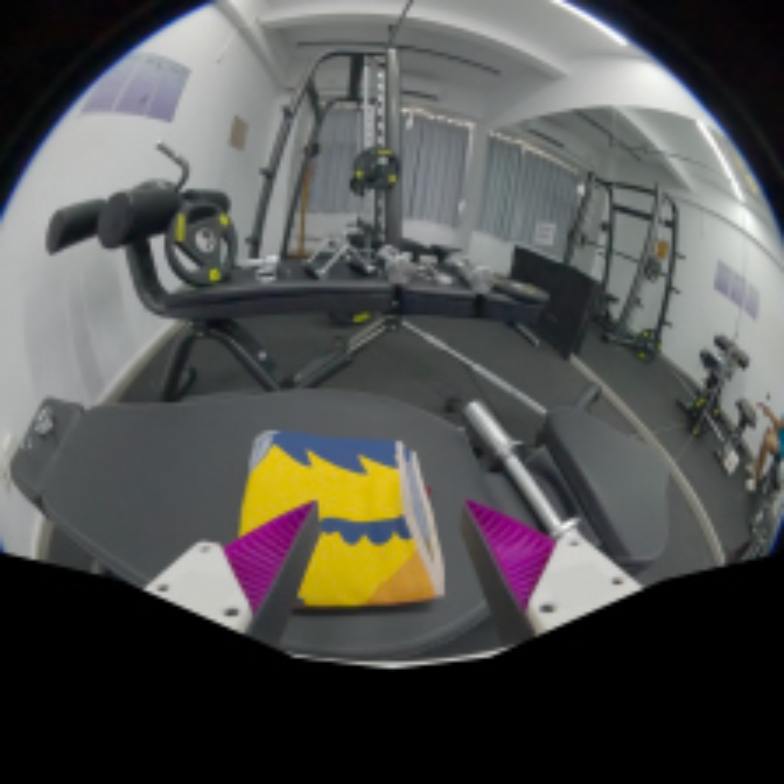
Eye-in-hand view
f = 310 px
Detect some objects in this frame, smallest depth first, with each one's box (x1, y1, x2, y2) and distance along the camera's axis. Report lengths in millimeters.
black weight bench: [10, 388, 668, 662]; 377 mm
silver dumbbell: [378, 245, 416, 284]; 770 mm
silver dumbbell: [444, 252, 497, 294]; 811 mm
silver dumbbell: [420, 259, 455, 287]; 890 mm
black weight bench: [46, 189, 542, 402]; 916 mm
black flat panel: [511, 248, 602, 357]; 2032 mm
gray window blind: [308, 108, 469, 228]; 3502 mm
gray window blind: [480, 136, 581, 259]; 3958 mm

